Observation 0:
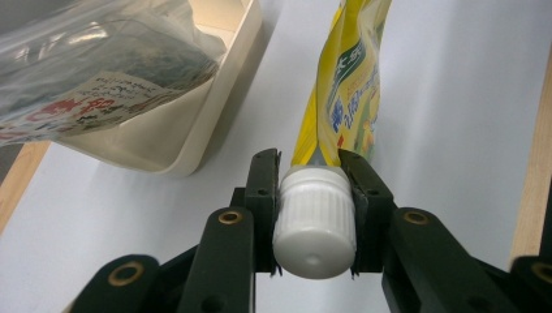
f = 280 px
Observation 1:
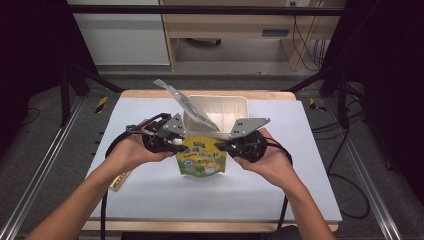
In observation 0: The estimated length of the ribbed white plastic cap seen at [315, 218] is 1.3 inches.
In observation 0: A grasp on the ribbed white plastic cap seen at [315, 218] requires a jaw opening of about 0.8 inches.
